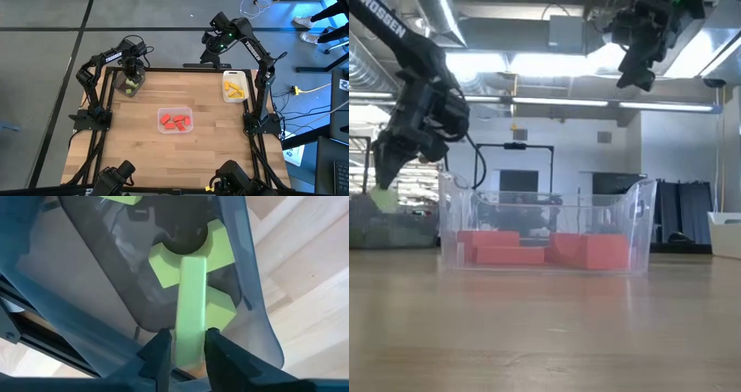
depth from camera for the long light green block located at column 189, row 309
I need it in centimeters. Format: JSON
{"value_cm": 10.1}
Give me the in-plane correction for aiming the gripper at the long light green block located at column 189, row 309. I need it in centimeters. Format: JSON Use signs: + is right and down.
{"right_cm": 0.1, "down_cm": -1.9}
